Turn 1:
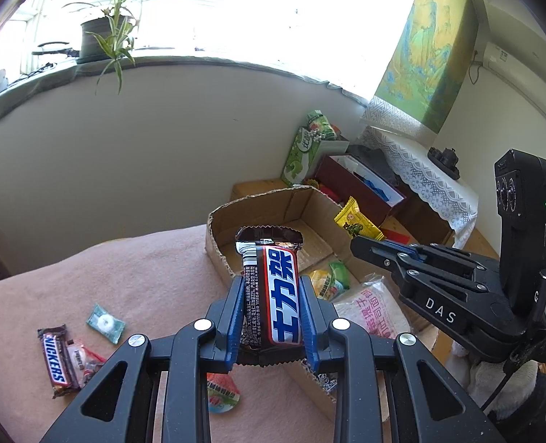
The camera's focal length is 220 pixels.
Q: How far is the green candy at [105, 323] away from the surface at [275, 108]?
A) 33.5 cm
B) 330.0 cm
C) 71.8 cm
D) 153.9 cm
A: C
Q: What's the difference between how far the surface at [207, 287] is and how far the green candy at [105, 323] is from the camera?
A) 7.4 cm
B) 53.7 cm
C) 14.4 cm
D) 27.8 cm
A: A
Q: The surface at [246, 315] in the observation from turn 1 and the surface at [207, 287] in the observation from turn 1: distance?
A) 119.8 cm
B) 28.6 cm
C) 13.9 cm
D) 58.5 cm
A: C
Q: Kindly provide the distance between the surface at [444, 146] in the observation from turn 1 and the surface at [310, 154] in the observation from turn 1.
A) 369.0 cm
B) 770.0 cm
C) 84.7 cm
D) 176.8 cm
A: D
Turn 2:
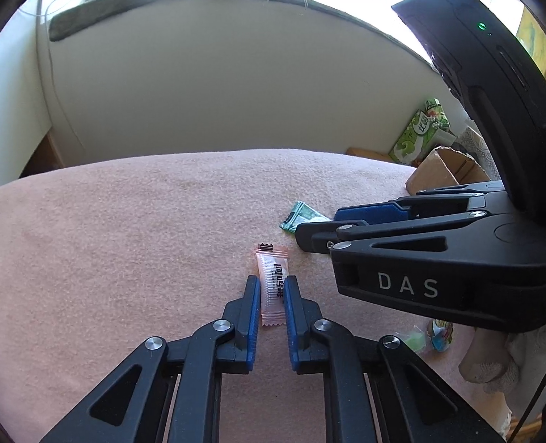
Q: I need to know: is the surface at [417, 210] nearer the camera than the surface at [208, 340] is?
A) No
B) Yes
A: A
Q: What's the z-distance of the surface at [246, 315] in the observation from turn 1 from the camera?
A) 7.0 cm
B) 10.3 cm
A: B
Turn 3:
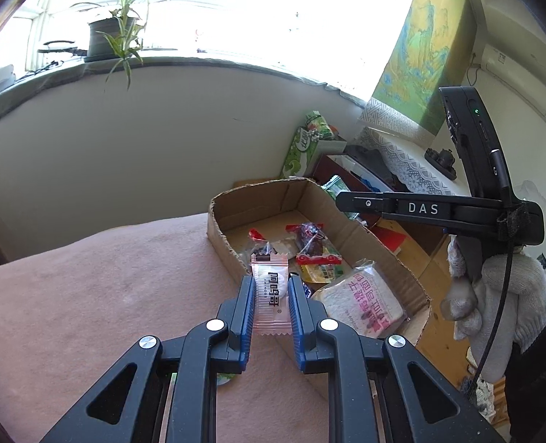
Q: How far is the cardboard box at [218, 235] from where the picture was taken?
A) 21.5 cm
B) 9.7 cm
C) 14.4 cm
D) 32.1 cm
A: A
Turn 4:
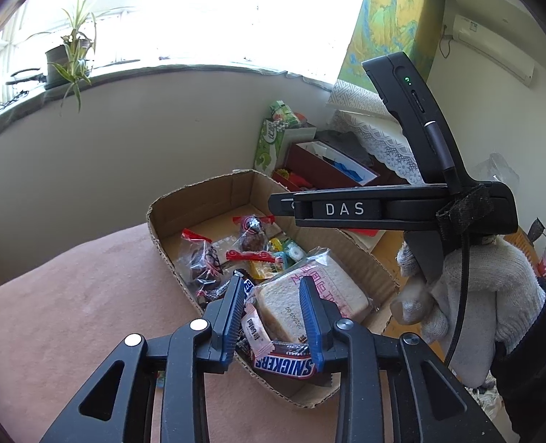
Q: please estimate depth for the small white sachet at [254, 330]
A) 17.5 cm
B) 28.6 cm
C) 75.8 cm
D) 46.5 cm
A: A
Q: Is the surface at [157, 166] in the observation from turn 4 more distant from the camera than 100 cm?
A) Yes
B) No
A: B
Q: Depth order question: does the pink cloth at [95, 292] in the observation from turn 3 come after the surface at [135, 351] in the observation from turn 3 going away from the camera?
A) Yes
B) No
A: A
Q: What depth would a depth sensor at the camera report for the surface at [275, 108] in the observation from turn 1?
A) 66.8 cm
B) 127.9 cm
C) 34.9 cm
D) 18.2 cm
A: A
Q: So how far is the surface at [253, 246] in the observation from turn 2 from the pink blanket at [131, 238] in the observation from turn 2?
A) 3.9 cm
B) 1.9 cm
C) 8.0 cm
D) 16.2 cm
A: C
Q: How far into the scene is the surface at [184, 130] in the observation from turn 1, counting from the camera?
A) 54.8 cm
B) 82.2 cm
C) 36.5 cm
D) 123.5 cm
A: A
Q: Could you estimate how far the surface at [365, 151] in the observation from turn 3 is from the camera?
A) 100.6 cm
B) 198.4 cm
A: A
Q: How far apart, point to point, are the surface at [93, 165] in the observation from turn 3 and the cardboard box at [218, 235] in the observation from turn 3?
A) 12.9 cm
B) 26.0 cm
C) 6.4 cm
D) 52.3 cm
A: D
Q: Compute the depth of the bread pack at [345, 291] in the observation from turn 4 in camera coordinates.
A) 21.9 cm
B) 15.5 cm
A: A
